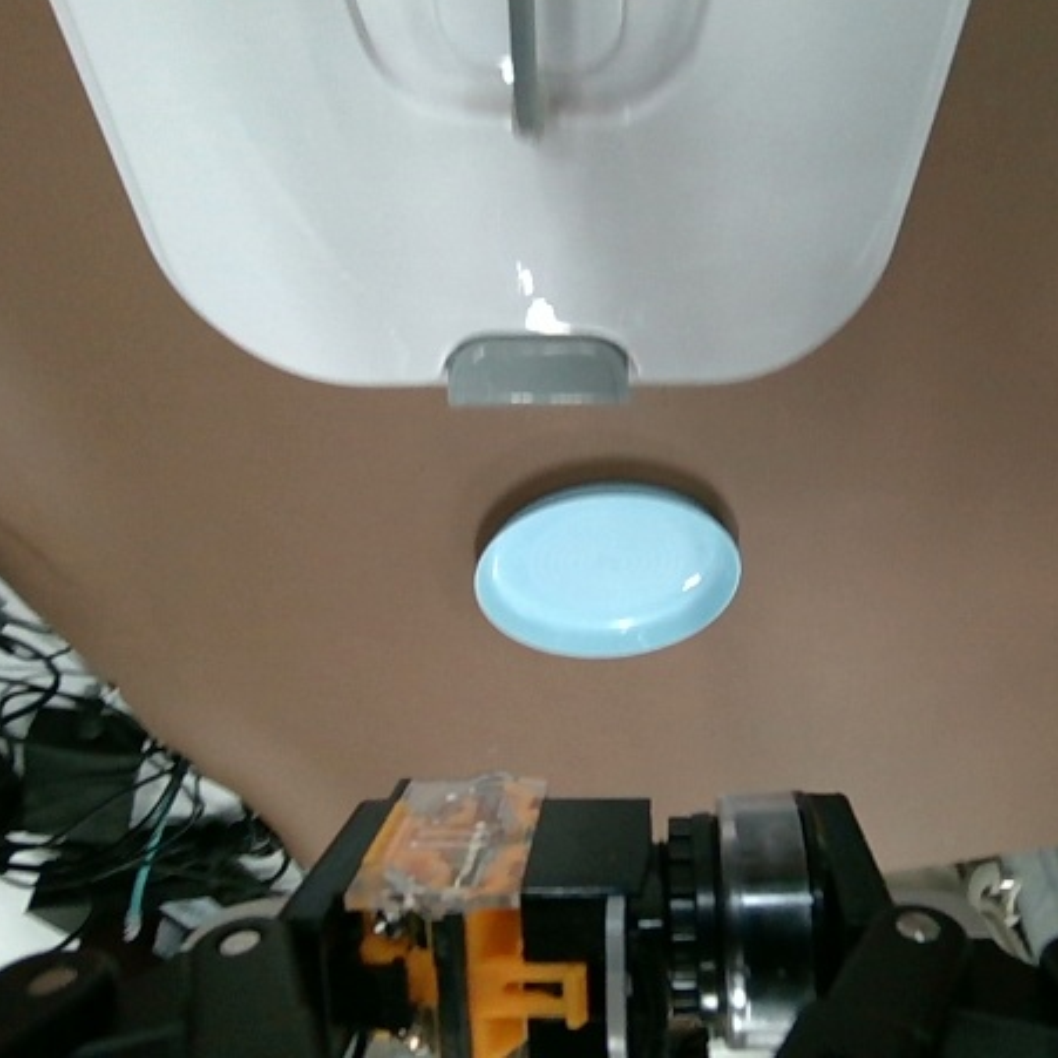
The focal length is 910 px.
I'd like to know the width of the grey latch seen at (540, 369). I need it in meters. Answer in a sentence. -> The real-world width of the grey latch seen at (540, 369) is close to 0.025 meters.
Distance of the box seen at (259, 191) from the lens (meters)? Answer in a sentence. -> The distance between the lens and the box seen at (259, 191) is 0.263 meters.
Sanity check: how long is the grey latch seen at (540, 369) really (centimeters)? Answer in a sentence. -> The longest visible dimension of the grey latch seen at (540, 369) is 6.4 centimeters.
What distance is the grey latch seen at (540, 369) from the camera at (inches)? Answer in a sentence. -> From the lens, the grey latch seen at (540, 369) is about 12.4 inches away.
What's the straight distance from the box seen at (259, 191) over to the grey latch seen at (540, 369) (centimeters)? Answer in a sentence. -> The distance of the box seen at (259, 191) from the grey latch seen at (540, 369) is about 10.2 centimeters.
